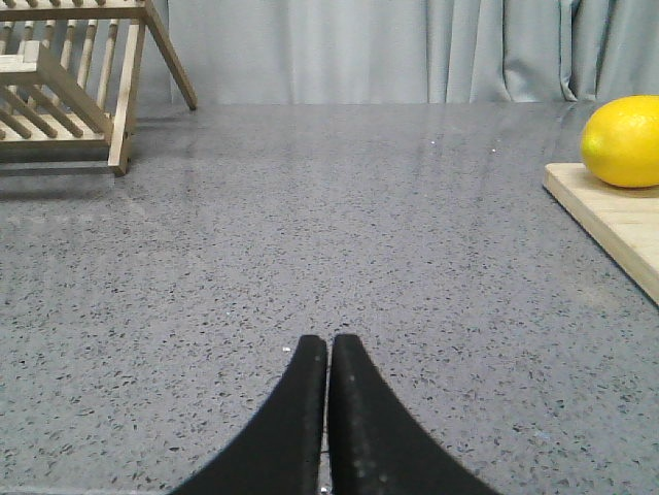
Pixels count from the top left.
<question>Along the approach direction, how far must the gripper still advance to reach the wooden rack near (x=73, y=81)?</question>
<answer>320 millimetres.</answer>
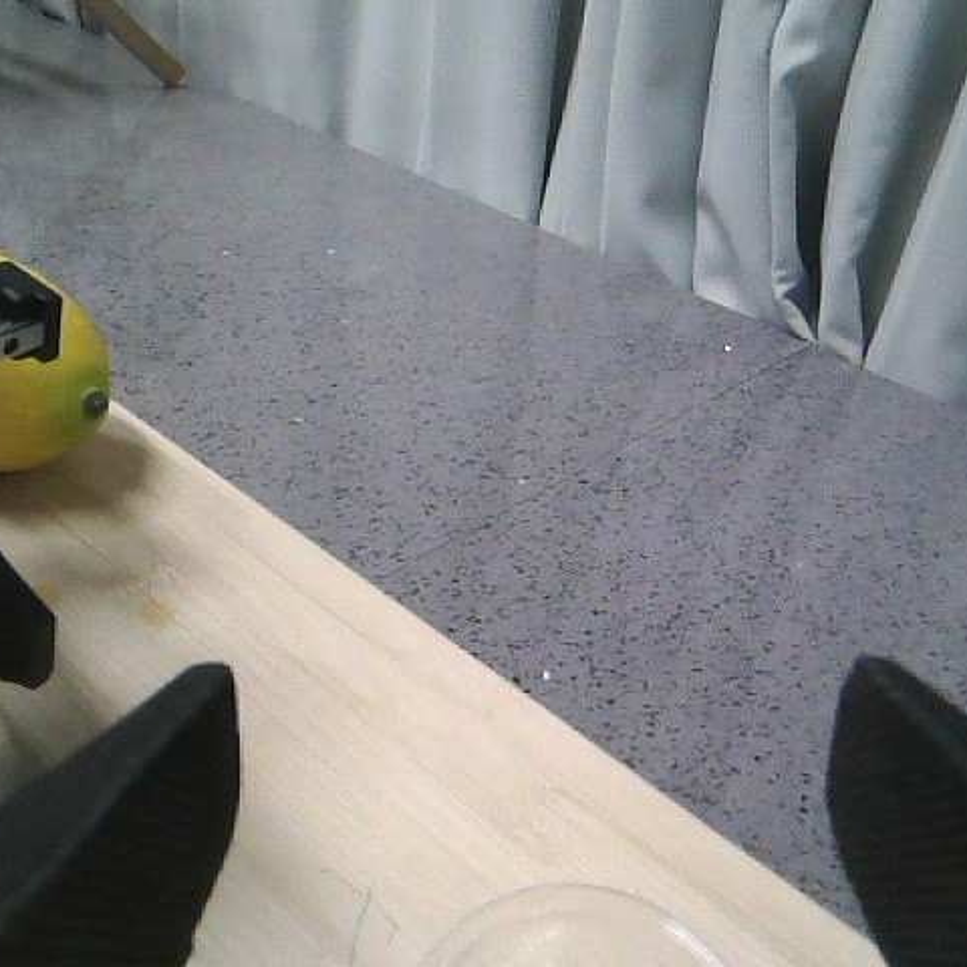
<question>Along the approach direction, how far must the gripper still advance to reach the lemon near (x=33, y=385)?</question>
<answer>163 millimetres.</answer>
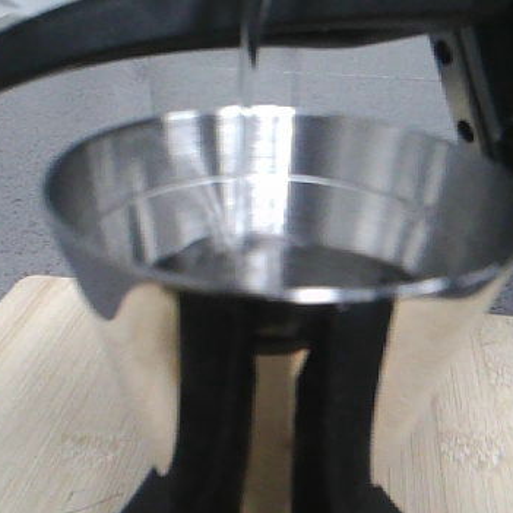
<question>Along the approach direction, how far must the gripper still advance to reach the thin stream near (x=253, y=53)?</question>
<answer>11 millimetres.</answer>
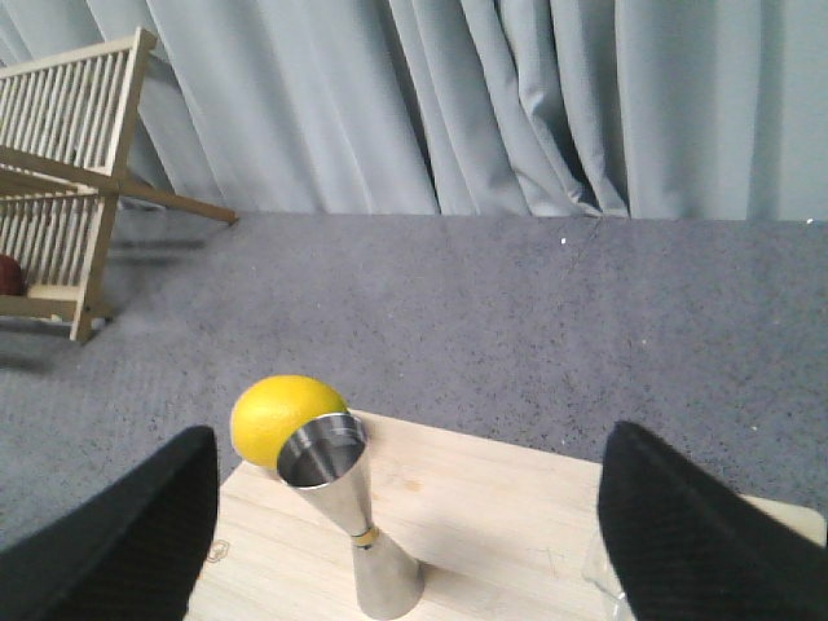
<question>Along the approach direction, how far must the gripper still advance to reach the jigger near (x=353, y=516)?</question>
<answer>154 millimetres.</answer>
